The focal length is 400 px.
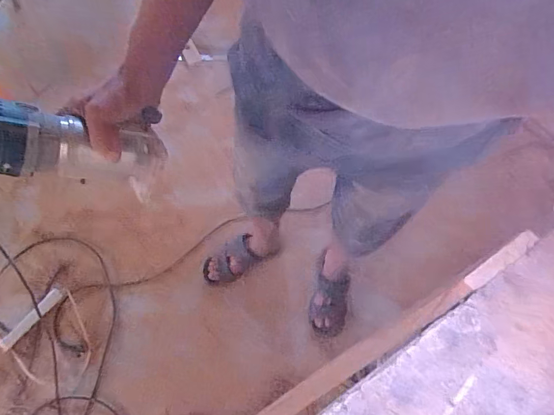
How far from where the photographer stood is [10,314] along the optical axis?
1.075m

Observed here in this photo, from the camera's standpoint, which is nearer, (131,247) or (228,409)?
(228,409)

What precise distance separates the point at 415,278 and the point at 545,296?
2.624 feet

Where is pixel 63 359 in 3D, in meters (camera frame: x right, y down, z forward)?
(-0.580, 0.415, 1.031)

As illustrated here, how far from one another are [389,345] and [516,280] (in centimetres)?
68.0

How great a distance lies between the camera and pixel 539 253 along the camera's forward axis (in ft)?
2.032

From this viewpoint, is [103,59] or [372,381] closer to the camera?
[372,381]

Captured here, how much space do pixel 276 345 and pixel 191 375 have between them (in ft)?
0.903

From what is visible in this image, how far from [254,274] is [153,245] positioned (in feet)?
1.154

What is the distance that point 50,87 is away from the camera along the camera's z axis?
1.404 metres

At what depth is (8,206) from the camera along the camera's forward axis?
120.7 centimetres

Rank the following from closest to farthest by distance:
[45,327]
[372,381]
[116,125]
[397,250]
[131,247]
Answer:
[116,125] → [372,381] → [45,327] → [131,247] → [397,250]

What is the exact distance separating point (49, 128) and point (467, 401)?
59.9 centimetres

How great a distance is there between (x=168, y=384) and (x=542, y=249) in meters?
0.956

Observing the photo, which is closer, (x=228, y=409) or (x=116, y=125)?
(x=116, y=125)

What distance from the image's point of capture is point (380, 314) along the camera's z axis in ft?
4.127

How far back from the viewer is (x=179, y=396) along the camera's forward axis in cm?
109.5

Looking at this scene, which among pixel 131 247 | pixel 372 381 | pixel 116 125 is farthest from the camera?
pixel 131 247

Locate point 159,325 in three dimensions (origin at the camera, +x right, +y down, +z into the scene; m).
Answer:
(-0.361, 0.359, 1.181)

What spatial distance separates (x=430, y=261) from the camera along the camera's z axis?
55.39 inches

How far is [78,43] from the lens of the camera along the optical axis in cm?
167.5

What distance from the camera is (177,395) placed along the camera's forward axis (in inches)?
43.10

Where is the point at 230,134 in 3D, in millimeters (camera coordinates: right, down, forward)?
(-185, -291, 1558)
